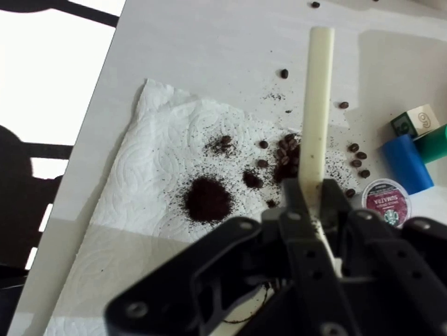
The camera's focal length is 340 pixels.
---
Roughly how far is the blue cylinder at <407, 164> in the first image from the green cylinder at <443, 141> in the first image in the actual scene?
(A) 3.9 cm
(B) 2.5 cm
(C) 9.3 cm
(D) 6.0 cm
(A) 3.9 cm
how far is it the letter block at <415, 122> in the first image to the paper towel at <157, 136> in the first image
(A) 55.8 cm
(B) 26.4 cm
(B) 26.4 cm
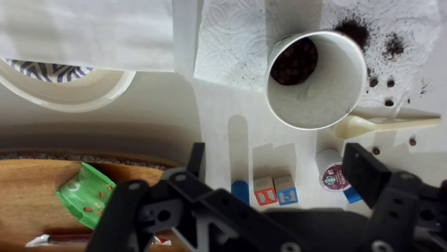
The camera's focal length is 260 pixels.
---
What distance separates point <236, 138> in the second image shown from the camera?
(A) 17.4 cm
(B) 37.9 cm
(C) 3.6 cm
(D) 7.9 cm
(B) 37.9 cm
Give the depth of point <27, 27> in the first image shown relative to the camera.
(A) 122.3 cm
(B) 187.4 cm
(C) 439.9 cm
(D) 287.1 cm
(A) 122.3 cm
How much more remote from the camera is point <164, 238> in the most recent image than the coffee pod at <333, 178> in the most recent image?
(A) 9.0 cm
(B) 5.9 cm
(A) 9.0 cm
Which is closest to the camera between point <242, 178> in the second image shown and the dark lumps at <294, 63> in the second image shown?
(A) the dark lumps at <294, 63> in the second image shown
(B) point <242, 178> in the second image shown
(A) the dark lumps at <294, 63> in the second image shown
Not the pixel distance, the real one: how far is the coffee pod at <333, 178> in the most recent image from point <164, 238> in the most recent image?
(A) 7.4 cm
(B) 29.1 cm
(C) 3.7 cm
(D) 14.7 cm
(B) 29.1 cm
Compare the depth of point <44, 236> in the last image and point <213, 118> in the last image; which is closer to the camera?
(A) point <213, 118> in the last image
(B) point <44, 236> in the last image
(A) point <213, 118> in the last image
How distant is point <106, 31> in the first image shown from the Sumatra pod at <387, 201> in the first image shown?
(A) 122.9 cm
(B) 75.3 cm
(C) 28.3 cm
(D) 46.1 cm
(A) 122.9 cm
